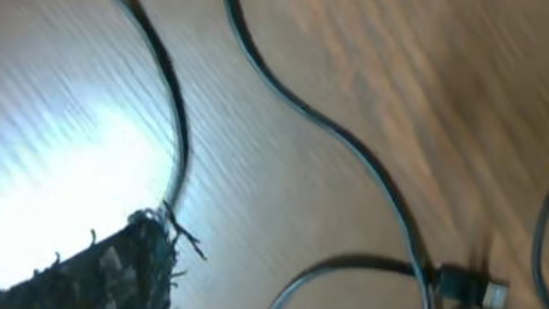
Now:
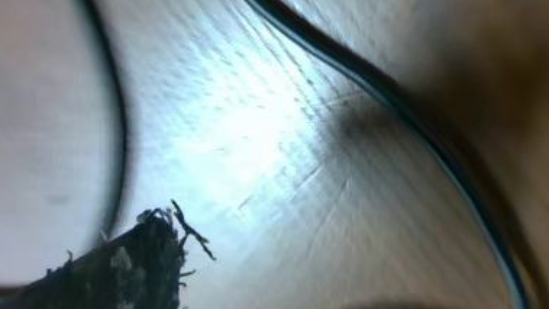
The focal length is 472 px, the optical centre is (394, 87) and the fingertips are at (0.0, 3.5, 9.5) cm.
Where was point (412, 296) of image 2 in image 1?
[360, 249]
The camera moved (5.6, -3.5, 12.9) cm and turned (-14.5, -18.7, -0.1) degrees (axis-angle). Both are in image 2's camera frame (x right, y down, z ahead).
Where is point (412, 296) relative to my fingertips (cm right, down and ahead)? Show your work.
In image 1: (360, 249)
Lens distortion: small
With the camera's turn undone = (360, 249) rotated by (14.5, 18.7, 0.1) degrees = (515, 126)
Shift in y = 126 − 296 = -170 px
Pixels from centre = 126 − 87 = 39 px
Depth = (focal length × move down − pixels from centre × move ahead) ÷ shift = (472 × (-3.5) − 39 × 12.9) ÷ (-170) = (-1652 − 503.1) ÷ (-170) = -2155.1 ÷ (-170) = 12.7 cm
Right of the camera = (x − centre x) × depth ÷ focal length = (412 − 394) × 12.7 ÷ 472 = 0.5 cm
Down from the camera = (y − centre y) × depth ÷ focal length = (296 − 87) × 12.7 ÷ 472 = 5.6 cm
From the fingertips = (right, down, depth) − fingertips = (0.5, 5.6, 12.7) − (0.0, 3.5, 9.5) = (0.5, 2.1, 3.2) cm
Between the fingers? no
